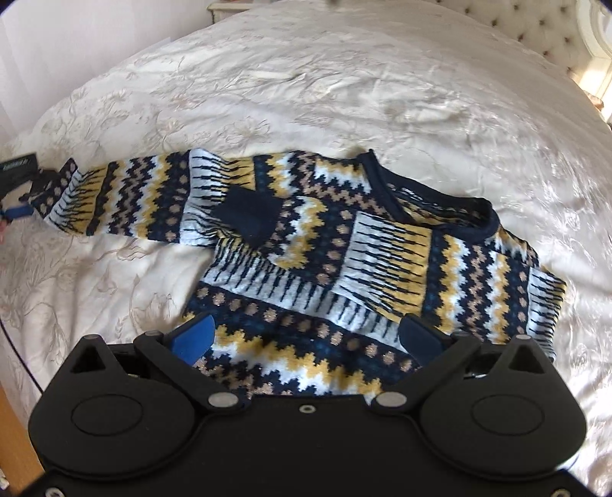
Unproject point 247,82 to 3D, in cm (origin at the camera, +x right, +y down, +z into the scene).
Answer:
(-11.2, -31.1, 44.2)

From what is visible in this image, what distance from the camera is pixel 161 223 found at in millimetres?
280

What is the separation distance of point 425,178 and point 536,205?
20.9 centimetres

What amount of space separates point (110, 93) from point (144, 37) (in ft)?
3.308

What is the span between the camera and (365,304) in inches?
9.95

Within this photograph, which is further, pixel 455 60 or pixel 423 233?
pixel 455 60

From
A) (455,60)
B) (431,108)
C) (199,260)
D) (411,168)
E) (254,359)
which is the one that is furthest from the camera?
(455,60)

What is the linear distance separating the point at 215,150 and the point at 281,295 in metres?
0.217

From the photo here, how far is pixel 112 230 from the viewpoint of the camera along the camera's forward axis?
0.277 metres

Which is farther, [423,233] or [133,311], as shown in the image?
[423,233]

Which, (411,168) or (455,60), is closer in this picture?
(411,168)

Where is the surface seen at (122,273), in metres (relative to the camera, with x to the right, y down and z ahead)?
(-0.200, 0.021, 0.258)

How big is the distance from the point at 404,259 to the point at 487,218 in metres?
0.133

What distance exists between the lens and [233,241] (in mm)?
281

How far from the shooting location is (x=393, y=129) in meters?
0.399

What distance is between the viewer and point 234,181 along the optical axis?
316mm

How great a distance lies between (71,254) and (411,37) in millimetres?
1057

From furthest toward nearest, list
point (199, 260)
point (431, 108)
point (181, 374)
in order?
1. point (431, 108)
2. point (199, 260)
3. point (181, 374)

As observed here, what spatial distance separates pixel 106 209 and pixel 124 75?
39.7cm

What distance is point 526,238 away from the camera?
0.309 m

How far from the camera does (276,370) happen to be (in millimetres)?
217

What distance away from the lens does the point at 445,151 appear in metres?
0.381

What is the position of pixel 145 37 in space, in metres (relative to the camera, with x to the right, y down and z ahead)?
(-0.816, -1.084, 0.935)
